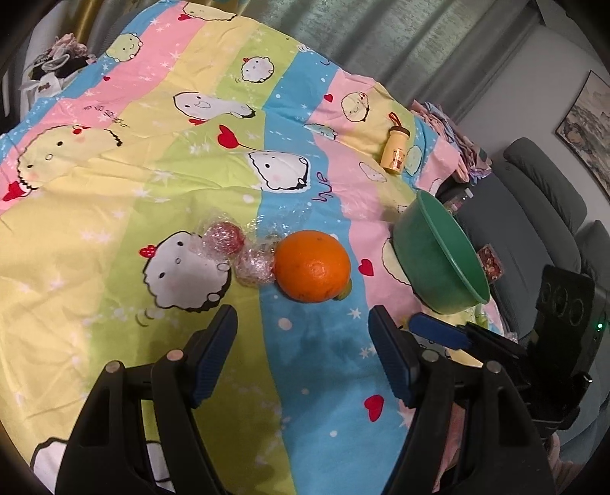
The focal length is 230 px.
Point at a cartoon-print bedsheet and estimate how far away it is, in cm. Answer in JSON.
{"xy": [204, 109], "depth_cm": 33.4}
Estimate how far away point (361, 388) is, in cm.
16.4
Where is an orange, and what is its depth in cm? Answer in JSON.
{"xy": [312, 267], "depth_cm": 17.0}
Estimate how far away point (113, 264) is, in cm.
12.6
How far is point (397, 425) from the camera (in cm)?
15.4
